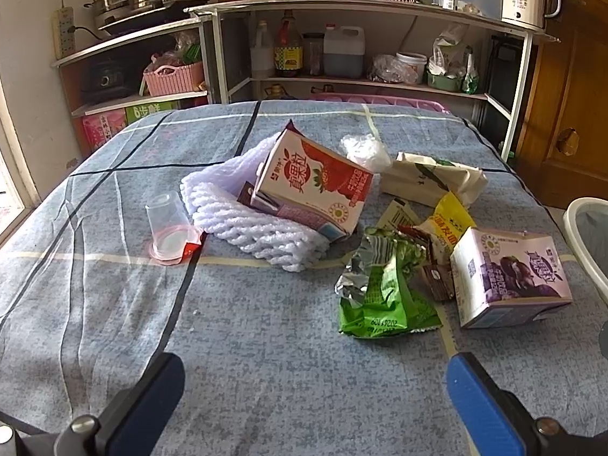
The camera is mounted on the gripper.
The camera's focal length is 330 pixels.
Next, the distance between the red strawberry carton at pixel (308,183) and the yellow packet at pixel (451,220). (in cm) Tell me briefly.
10.4 centimetres or so.
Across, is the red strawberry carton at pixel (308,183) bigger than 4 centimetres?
Yep.
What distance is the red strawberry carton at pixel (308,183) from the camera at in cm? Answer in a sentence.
The camera is 21.5 centimetres from the red strawberry carton at pixel (308,183).
